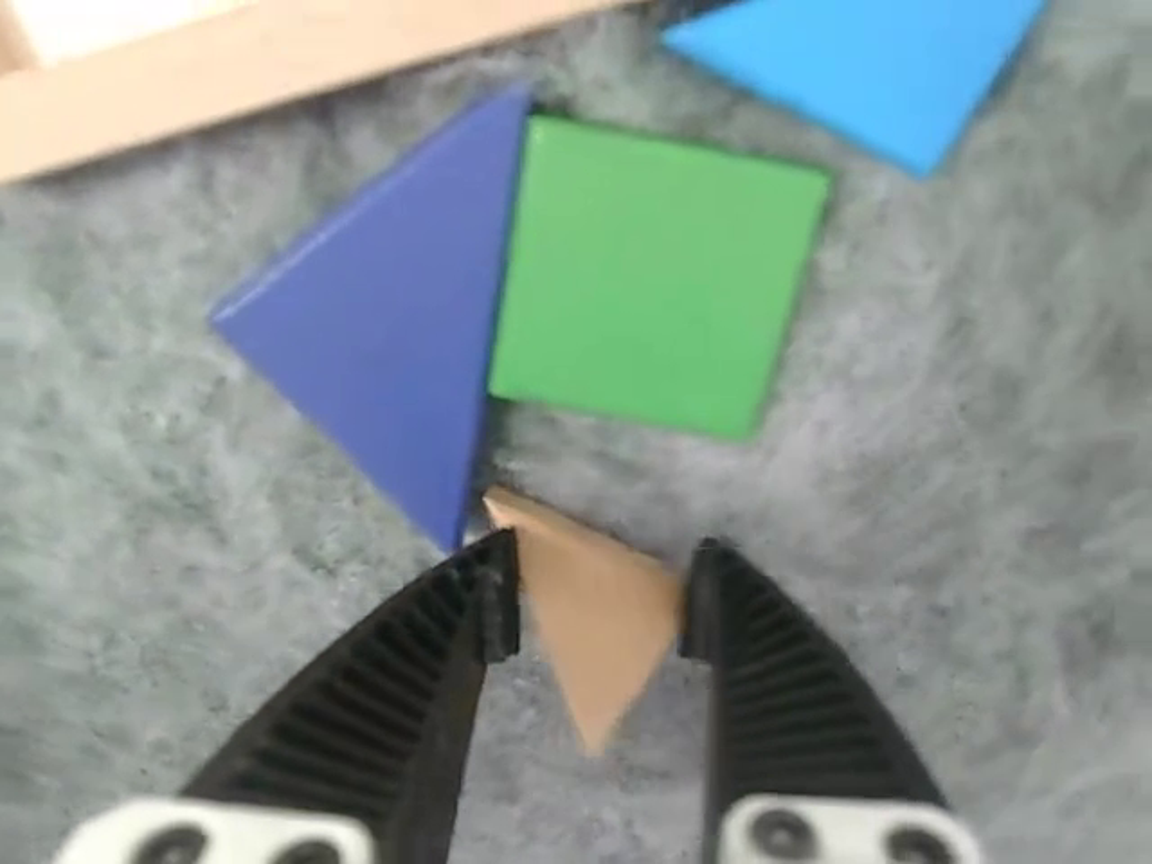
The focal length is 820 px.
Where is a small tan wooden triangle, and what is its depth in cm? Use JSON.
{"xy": [602, 598], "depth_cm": 11.8}
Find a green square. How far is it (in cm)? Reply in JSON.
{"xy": [657, 256], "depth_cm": 9.7}
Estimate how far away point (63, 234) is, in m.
0.103
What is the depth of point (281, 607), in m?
0.128
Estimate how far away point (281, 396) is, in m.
0.112
